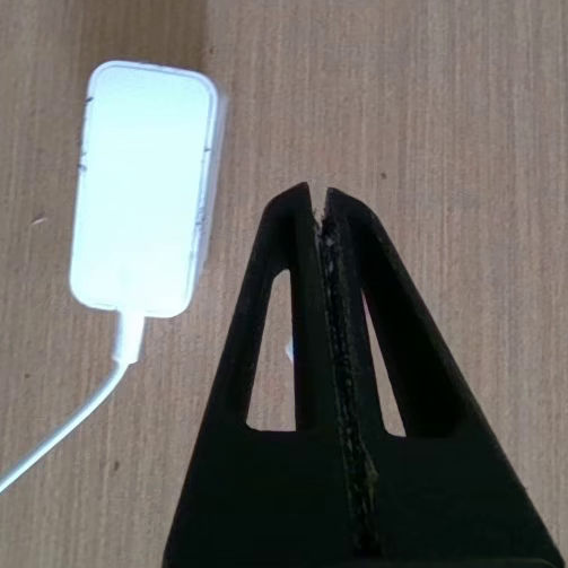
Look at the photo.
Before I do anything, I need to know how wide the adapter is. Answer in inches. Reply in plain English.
Edge to edge, the adapter spans 1.1 inches.
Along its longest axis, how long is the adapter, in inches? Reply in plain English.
The actual length of the adapter is close to 2.1 inches.
